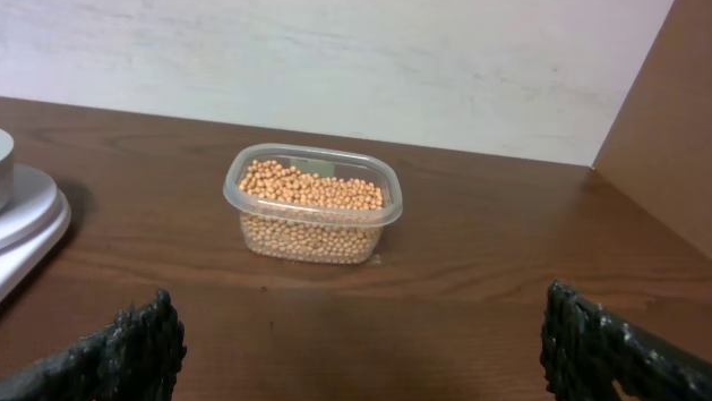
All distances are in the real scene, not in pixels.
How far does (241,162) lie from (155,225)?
10.9 centimetres

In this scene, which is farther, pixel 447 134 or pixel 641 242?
pixel 447 134

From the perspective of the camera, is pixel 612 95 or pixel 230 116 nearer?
pixel 230 116

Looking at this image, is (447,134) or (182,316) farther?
(447,134)

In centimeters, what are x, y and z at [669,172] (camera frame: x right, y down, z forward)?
(47.4, -4.2, 55.2)

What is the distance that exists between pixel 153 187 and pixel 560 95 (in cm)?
63.2

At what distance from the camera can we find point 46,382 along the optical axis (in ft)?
0.199

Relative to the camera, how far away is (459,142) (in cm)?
64.5

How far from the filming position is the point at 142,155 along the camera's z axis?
465 mm

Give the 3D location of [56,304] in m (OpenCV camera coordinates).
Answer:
(-0.224, 0.077, 0.271)

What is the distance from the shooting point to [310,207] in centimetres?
30.0

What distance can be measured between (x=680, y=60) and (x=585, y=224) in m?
0.294

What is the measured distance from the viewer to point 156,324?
0.283 ft

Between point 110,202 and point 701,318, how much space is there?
24.76 inches

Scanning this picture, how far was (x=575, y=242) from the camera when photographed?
47.0 centimetres

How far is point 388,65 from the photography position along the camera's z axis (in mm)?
563

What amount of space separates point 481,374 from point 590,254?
265mm

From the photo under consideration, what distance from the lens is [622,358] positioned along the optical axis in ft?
0.215

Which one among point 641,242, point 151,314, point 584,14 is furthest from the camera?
point 584,14

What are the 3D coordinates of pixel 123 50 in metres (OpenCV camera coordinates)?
(-0.331, -0.214, 0.517)

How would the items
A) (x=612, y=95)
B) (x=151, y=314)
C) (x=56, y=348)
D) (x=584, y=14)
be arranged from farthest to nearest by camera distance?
(x=612, y=95)
(x=584, y=14)
(x=56, y=348)
(x=151, y=314)

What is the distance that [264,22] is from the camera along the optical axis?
51.3 centimetres

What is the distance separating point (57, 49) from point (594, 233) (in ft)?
2.586
